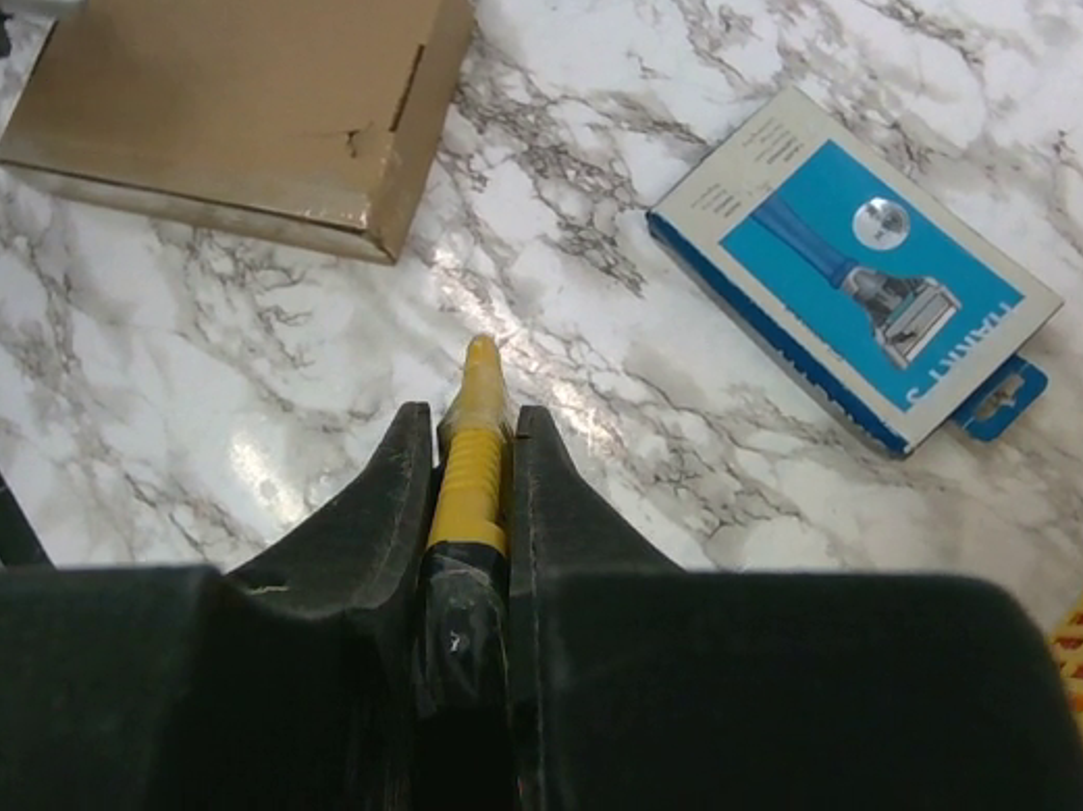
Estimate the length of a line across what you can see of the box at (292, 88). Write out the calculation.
Physical span ~ 26.6 cm
Opposite edges: (51, 39), (444, 119)
Span in the image = sqrt((444 - 51)**2 + (119 - 39)**2) = 401 px
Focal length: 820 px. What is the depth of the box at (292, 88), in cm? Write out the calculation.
Depth = focal length * physical span / span in the image = 820 * 26.6 / 401 = 54.4 cm
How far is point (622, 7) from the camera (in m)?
0.545
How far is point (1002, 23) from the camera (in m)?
0.500
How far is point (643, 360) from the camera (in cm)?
47.4
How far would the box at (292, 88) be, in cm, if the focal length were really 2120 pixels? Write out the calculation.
Depth = focal length * physical span / span in the image = 2120 * 26.6 / 401 = 140.6 cm
